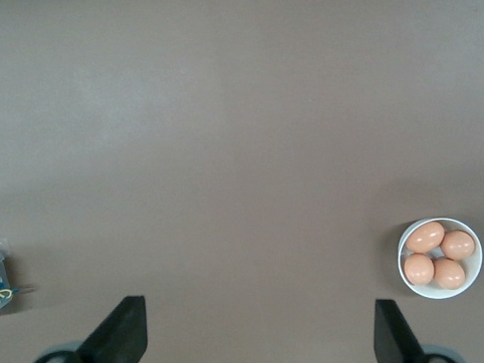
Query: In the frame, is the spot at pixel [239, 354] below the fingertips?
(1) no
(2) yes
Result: 2
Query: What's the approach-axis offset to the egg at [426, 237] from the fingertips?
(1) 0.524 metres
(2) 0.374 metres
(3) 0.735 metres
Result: 2
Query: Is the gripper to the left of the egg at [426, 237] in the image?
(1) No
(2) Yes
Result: 2
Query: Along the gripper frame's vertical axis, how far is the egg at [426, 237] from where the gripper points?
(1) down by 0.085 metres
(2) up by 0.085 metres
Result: 1
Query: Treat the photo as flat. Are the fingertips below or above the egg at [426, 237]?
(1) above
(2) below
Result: 2
